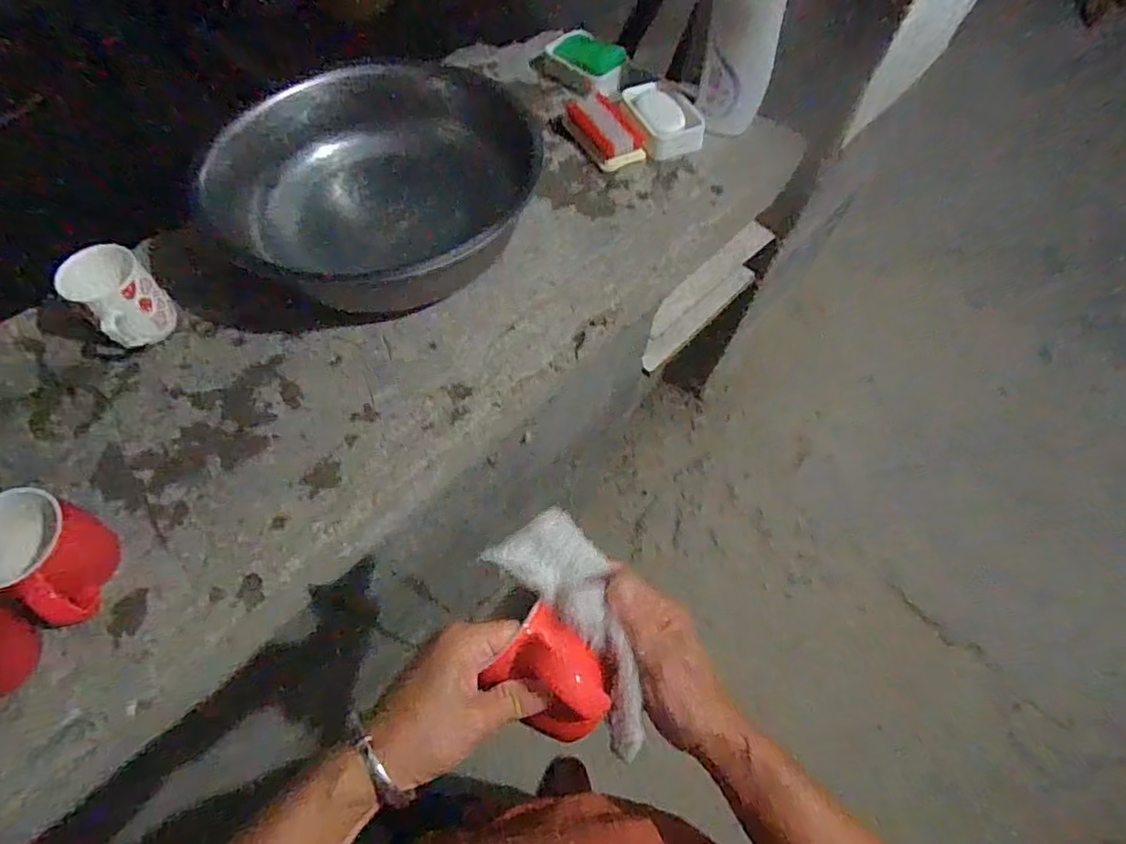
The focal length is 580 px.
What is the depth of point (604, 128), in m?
0.769
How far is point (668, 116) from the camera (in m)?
0.767
